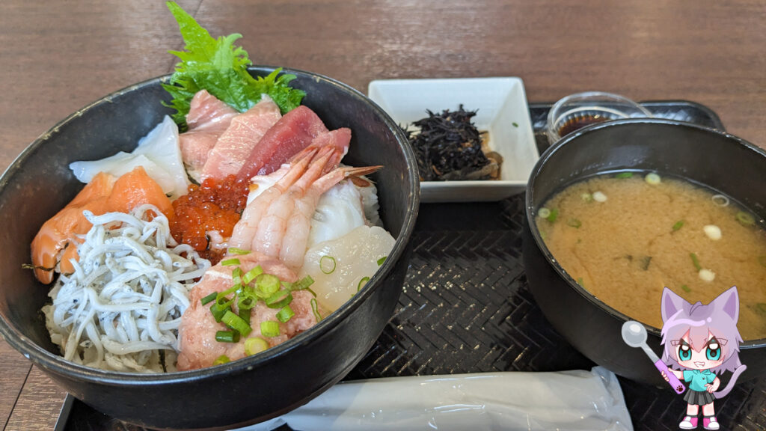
the cooked shrimp at (292,205) width (real) - 2.3 centimetres
the white whitebait pile width (real) - 6.7 centimetres
the white square dish at (488,117) width (real) - 9.7 centimetres
est. distance the salmon sashimi slice at (97,205) to the white whitebait pile at (124,294) - 5.0 centimetres
which farther the white square dish at (488,117) or the salmon sashimi slice at (97,205) - The white square dish
